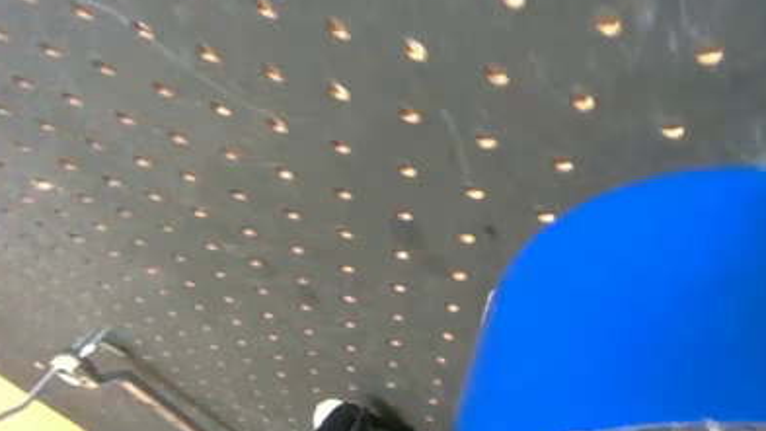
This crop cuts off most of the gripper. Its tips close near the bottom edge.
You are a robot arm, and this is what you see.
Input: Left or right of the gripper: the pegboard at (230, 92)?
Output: left
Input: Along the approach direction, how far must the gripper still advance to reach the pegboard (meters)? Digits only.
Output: 0.098
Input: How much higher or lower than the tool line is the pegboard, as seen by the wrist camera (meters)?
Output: 0.020 up
